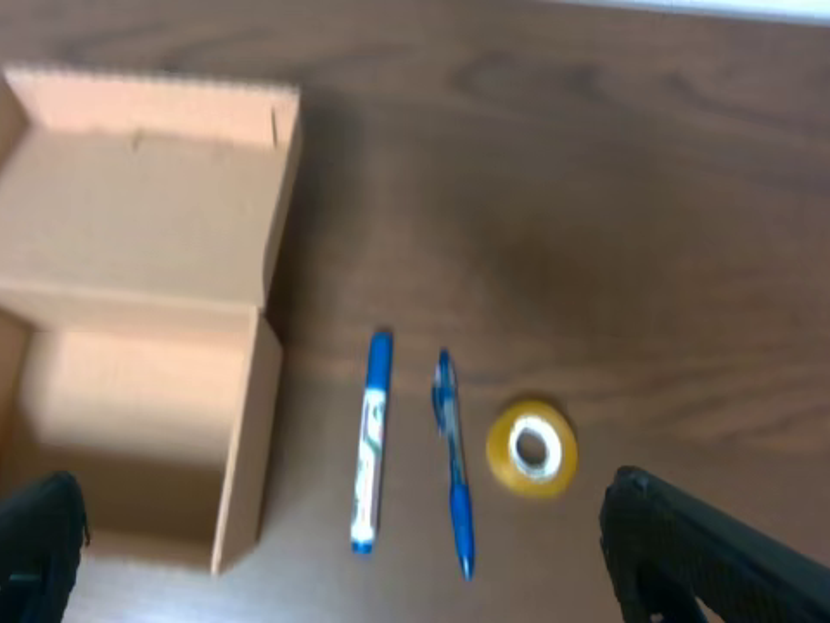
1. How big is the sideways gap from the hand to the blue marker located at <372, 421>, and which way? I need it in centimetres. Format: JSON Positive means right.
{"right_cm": 2.0}
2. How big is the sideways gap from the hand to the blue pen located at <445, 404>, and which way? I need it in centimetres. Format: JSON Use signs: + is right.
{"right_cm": 6.9}
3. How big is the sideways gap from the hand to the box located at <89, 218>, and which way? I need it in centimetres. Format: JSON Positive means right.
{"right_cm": -15.3}
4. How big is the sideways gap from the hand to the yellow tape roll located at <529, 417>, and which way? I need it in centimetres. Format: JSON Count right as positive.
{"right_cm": 12.1}
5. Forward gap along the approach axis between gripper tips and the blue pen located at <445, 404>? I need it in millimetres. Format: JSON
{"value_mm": 245}
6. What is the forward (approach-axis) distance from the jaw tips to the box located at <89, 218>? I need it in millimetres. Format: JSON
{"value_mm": 257}
